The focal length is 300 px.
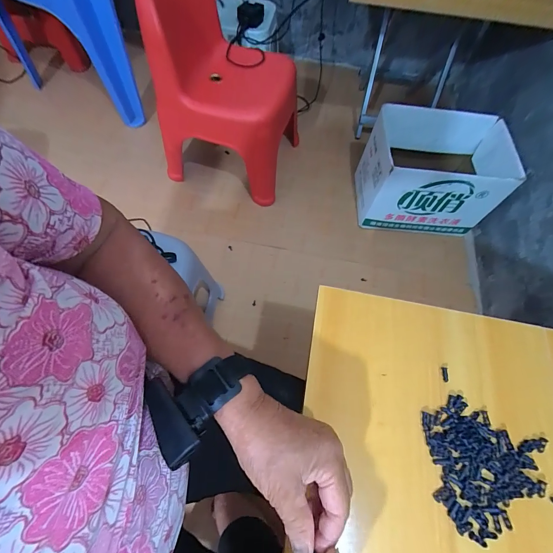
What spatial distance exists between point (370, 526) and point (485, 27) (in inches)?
71.99

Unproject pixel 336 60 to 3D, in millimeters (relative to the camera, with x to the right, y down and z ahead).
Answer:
(333, -1193, 1688)

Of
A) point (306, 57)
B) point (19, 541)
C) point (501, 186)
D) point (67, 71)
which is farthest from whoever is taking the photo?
point (306, 57)

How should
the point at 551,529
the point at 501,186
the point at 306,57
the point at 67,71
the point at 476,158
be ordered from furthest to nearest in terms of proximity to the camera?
the point at 306,57, the point at 67,71, the point at 476,158, the point at 501,186, the point at 551,529

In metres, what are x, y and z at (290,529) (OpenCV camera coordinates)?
(0.011, 0.192, 0.224)

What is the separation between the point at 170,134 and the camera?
0.99 m

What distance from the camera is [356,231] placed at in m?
1.10

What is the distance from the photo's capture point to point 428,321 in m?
0.39

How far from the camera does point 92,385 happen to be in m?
0.18

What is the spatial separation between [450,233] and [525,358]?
32.87 inches

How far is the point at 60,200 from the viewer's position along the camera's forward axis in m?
0.21

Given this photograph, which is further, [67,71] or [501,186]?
[67,71]

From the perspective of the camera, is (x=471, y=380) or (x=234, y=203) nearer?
(x=471, y=380)

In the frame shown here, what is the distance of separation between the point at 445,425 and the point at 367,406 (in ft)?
0.29

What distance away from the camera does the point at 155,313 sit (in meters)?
0.25

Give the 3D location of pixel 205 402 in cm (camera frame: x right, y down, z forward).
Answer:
(-5.7, 10.3, 24.1)

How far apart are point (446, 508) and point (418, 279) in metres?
0.83

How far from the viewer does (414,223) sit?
3.451 ft

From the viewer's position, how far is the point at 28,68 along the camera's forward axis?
112.3 cm

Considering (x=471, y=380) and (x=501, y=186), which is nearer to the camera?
(x=471, y=380)

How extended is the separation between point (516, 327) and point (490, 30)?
4.970ft

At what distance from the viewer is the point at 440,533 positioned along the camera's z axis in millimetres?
287

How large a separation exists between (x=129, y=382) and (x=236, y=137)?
83.0 centimetres
